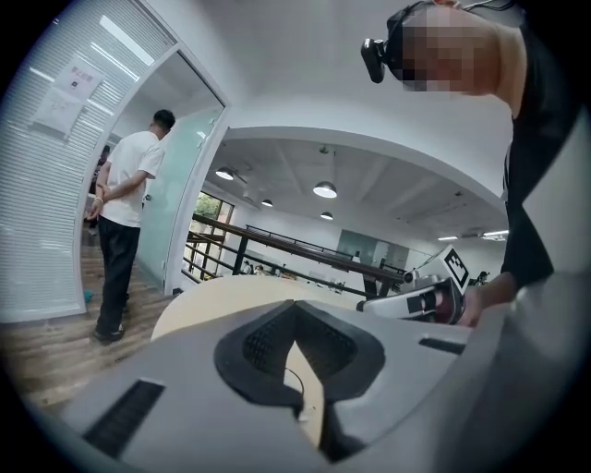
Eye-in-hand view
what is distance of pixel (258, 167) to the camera About 503.3 centimetres.
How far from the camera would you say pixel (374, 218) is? About 628.2 centimetres.
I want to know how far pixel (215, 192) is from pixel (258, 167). About 194.6 centimetres.
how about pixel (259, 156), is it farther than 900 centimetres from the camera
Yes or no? No.
